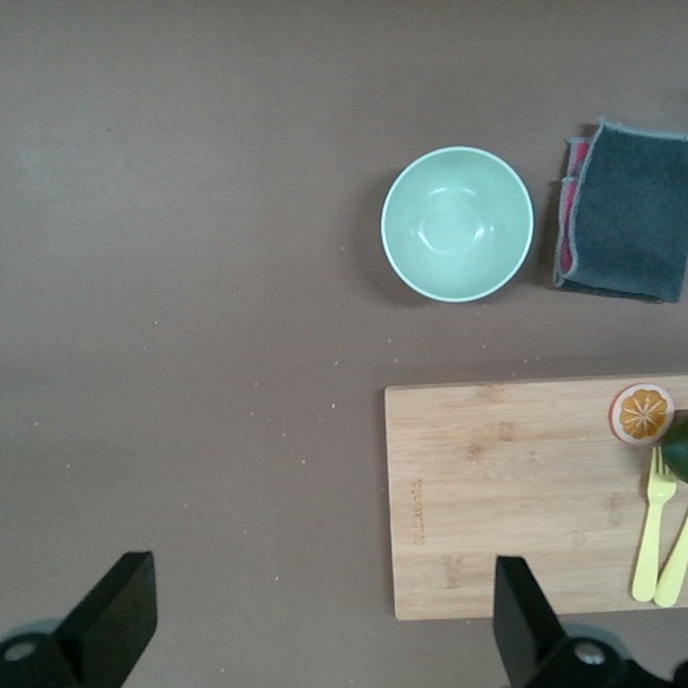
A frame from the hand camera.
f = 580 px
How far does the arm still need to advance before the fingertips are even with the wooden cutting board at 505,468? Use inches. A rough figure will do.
14 inches
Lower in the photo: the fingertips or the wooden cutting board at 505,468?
the fingertips
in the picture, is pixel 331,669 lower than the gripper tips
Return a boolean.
true
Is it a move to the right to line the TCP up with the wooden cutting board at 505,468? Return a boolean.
true
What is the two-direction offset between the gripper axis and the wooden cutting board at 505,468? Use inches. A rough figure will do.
right by 6 inches; down by 3 inches
